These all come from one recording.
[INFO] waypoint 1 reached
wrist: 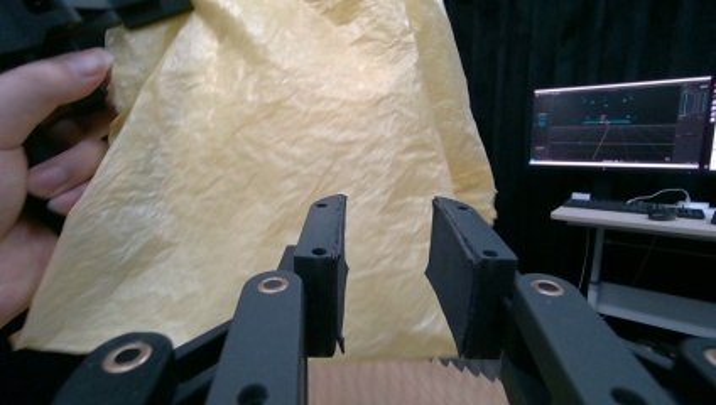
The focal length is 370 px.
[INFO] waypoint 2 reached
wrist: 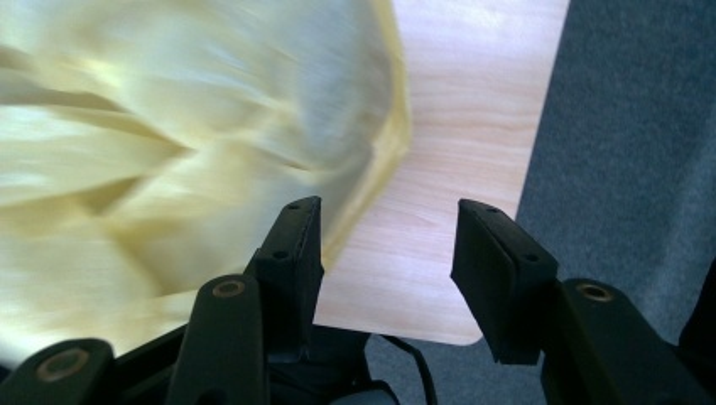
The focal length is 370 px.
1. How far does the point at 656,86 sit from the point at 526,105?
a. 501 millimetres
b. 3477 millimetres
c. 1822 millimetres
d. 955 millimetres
d
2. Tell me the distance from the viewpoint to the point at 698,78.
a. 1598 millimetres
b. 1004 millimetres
b
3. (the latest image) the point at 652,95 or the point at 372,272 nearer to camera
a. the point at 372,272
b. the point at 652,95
a
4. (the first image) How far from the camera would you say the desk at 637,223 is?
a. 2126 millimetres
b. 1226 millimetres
b
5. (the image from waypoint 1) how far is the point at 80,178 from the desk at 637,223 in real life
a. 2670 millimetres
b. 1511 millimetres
b
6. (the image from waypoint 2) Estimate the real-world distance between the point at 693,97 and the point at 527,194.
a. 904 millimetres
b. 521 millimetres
b
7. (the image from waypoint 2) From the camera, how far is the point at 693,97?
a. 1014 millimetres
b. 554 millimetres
a
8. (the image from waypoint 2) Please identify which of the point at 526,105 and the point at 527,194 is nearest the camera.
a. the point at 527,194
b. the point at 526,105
b
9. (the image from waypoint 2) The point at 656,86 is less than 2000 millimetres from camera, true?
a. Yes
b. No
a
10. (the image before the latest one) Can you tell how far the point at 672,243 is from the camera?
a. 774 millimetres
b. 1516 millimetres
b
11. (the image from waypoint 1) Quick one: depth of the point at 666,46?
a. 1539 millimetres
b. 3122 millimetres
a
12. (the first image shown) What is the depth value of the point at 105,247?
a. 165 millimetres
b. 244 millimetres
a
